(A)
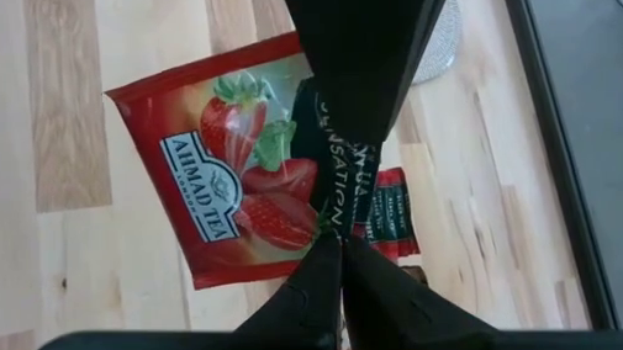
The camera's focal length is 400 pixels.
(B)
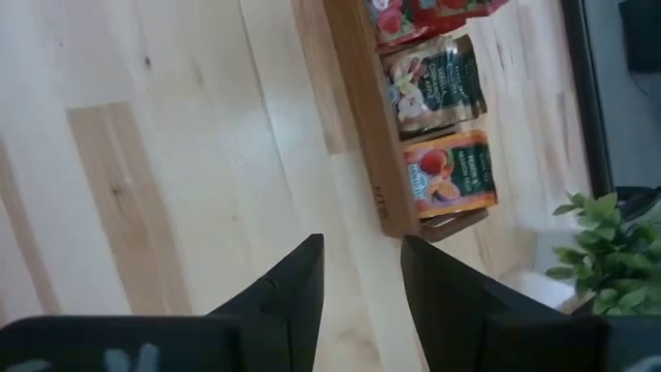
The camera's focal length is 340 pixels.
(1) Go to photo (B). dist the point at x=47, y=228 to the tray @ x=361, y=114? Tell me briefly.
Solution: Just about 239 mm.
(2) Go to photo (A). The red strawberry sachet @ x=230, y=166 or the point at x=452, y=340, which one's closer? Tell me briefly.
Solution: Looks like the point at x=452, y=340.
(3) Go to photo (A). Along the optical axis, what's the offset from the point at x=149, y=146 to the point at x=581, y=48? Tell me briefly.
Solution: Just about 2074 mm.
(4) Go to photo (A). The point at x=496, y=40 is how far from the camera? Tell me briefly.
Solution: Estimated at 506 mm.
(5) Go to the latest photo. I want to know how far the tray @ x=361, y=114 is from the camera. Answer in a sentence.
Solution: The tray @ x=361, y=114 sits about 293 mm away.
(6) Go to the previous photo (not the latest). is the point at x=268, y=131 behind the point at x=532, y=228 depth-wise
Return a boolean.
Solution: False
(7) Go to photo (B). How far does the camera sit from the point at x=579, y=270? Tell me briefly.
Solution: Looks like 342 mm.
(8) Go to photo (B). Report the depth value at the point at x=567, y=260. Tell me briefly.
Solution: About 348 mm from the camera.
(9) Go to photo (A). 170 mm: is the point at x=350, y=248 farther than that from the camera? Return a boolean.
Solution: False
